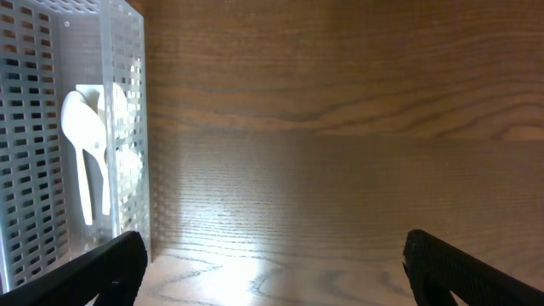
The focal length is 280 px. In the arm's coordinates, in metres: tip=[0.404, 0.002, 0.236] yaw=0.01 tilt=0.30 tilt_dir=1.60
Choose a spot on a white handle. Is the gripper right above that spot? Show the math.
White handle: pixel (82, 171)
Spot straight below the gripper: (272, 153)
Error right in the picture: about -0.237 m
Error up in the picture: about -0.022 m
Picture right, in the arm's axes = (cos(yaw), sin(yaw)) = (cos(0.01), sin(0.01)) = (1.000, 0.010)
Picture up, in the arm's axes = (-sin(yaw), cos(yaw)) = (-0.010, 1.000)
Move = error right * picture right + error up * picture up = -0.237 * (1.000, 0.010) + (-0.022) * (-0.010, 1.000) = (-0.237, -0.024) m
Target = tip + move = (0.404, 0.002) + (-0.237, -0.024) = (0.167, -0.022) m
Length of the move = sqrt((-0.237)^2 + (-0.024)^2) = 0.238 m
Lined up (within 0.02 m)? 0.238 >= 0.02, so no
